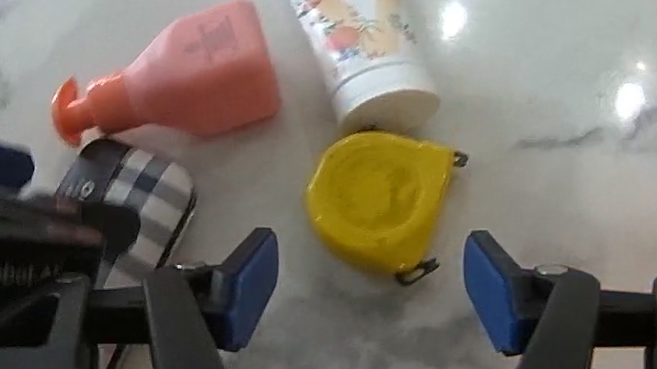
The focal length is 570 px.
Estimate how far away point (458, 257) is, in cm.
21.7
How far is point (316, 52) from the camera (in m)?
0.255
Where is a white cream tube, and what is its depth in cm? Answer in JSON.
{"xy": [346, 0], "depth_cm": 26.5}
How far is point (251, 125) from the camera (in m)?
0.251
